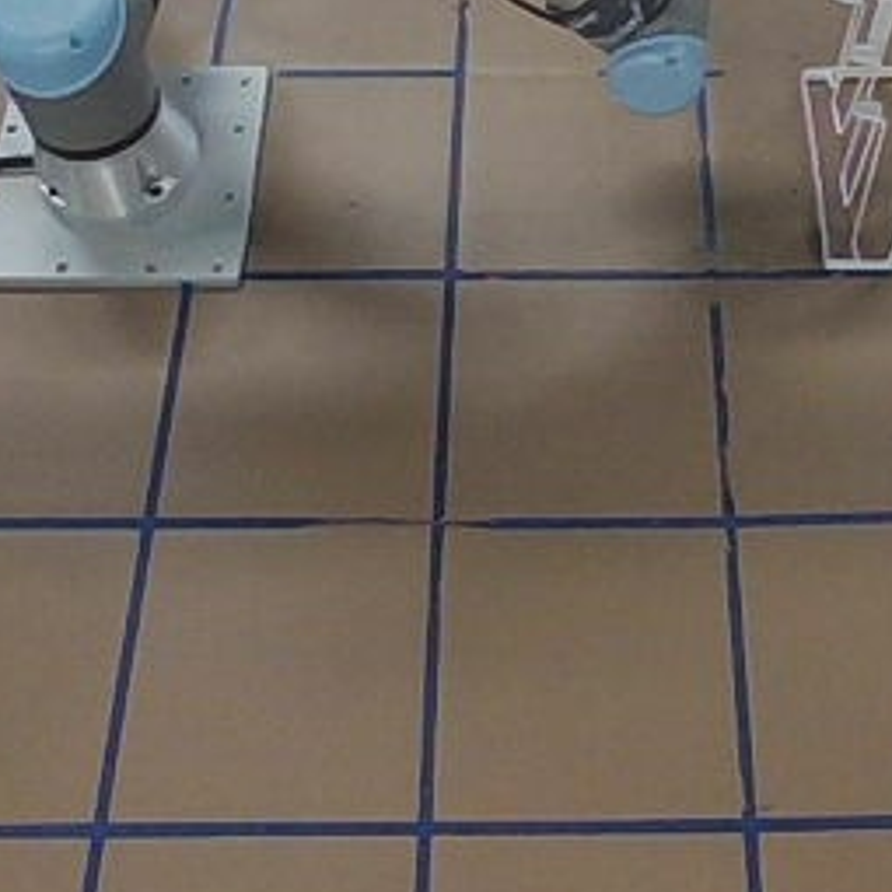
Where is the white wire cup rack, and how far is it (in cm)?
(886, 197), 120.7 cm
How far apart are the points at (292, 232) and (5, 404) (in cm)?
29.2
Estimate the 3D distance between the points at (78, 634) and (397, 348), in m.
0.35
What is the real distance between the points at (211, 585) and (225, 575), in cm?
1.3
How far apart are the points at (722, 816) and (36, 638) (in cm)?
54.9
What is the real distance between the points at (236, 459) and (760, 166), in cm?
55.8
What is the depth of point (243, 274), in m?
1.18
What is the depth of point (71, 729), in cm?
98.2
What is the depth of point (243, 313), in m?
1.17
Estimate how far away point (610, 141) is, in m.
1.26
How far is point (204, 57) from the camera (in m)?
1.30
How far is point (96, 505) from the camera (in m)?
1.07
